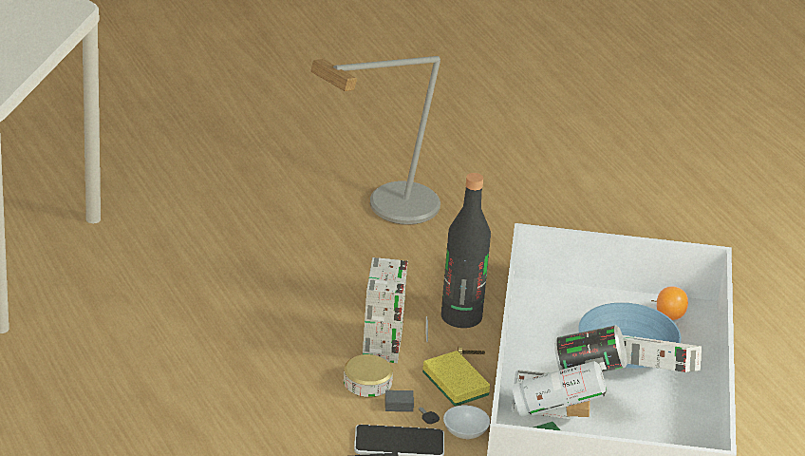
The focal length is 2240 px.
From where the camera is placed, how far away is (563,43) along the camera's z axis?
16.265 feet

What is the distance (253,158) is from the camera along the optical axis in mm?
4487

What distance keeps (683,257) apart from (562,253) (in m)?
0.222

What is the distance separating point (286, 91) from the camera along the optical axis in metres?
4.710

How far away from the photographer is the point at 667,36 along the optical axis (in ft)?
16.446

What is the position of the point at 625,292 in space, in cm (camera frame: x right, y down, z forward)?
(41.6, 12.0, 417.7)

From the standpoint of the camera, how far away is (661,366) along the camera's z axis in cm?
381.2

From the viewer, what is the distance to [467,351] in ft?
13.056

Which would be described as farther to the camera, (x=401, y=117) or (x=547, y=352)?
(x=401, y=117)

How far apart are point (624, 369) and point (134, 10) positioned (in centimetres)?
157.1

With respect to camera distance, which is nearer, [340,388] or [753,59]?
[340,388]

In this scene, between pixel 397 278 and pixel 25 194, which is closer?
pixel 397 278

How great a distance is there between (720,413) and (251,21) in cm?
160.4

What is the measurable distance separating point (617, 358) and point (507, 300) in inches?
10.23

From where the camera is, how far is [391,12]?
502.4 centimetres

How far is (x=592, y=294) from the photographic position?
4166 mm

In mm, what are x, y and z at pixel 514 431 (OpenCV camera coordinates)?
(183, 331, 3640)
